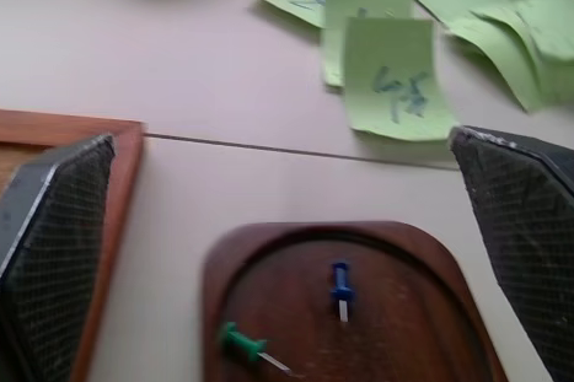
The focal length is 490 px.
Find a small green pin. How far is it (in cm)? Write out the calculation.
Position in the image: (250, 346)
Endpoints: (221, 330), (288, 367)
Size in the image = √((288 - 221)² + (367 - 330)²) = 77 px
Real size ≈ 2.4 cm
Distance = focal length · real size / size in the image = 490 · 2.4 / 77 = 15.3 cm
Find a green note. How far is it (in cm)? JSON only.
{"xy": [395, 100], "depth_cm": 24.9}
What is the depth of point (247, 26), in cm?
29.3
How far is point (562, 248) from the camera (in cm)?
6.7
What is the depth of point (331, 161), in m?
0.22
